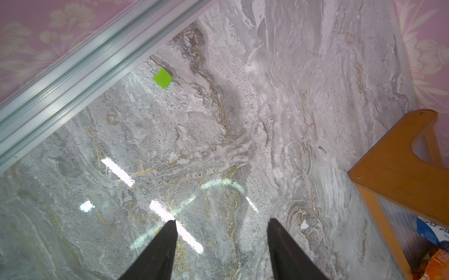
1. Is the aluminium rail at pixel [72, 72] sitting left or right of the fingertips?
Left.
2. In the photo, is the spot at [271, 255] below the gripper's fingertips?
Yes.
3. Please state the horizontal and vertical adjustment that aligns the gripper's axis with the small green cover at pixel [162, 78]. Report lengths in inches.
2.9 in to the left, 2.4 in up.
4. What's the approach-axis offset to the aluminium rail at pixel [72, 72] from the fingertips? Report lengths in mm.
137 mm.
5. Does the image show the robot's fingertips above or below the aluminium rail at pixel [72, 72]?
Below.
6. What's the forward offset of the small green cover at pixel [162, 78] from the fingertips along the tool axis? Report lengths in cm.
14.2 cm.
